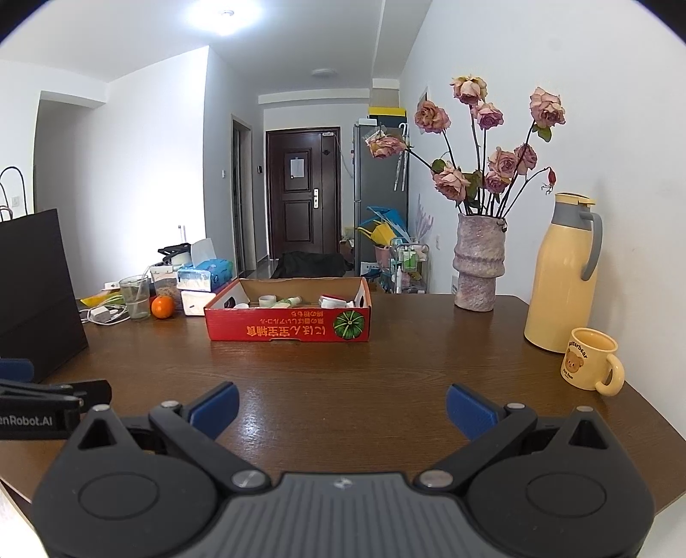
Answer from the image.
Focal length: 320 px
Q1. Quick one: depth of the yellow thermos at (562, 275)? Round it.
A1. 0.5 meters

Q2. Check which of the spot at pixel (392, 188) and the yellow mug at (590, 359) is farther from the camera.
A2. the spot at pixel (392, 188)

Q3. How far apart are the spot at pixel (339, 371) and the yellow thermos at (562, 275) in real space, point to point? Round it.
A3. 0.5 meters

